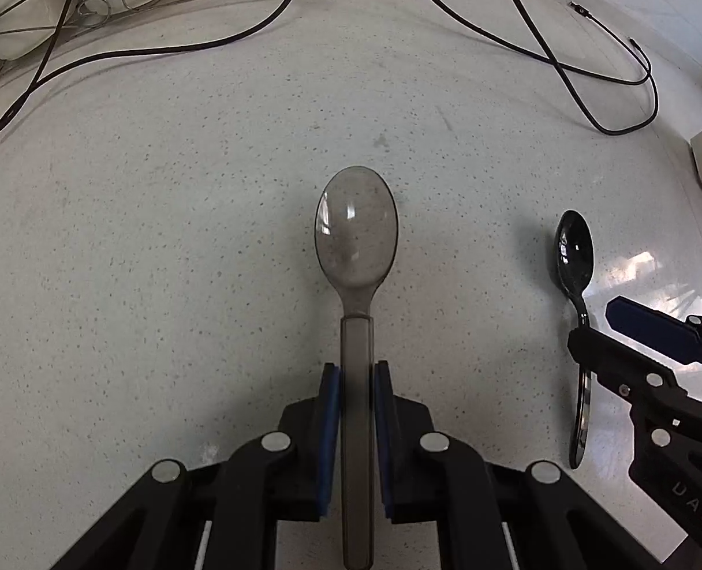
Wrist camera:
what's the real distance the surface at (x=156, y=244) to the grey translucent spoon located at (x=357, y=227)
86 mm
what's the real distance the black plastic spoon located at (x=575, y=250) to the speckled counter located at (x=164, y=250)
187 mm
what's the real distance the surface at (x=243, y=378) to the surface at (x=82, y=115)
180 mm
